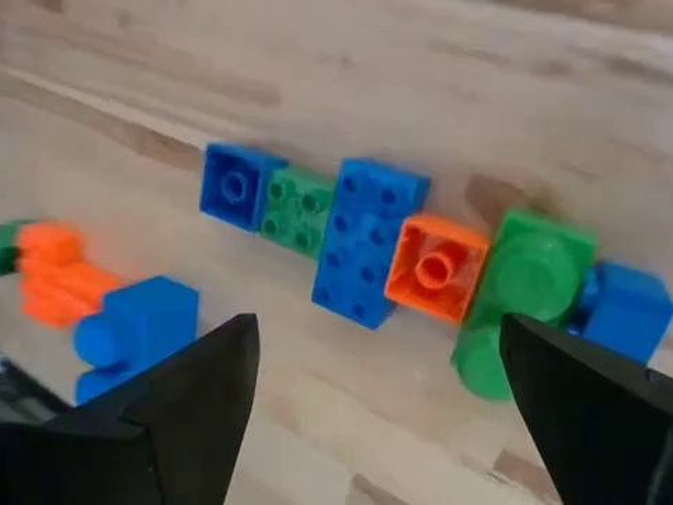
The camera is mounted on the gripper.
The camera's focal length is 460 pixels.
Q1. Give the depth of the green block near 300,190 relative to the camera.
A1. 19.0 centimeters

Q2. Gripper pointing at the blue block near 239,167 with under 4 centimeters of offset from its axis?
A2. nope

Q3. Is the target, the green block near 300,190, left or right of where the fingers are?
A3. left

Q4. What's the forward offset of the blue block near 239,167 from the fingertips along the tool axis?
A4. 10.6 centimeters

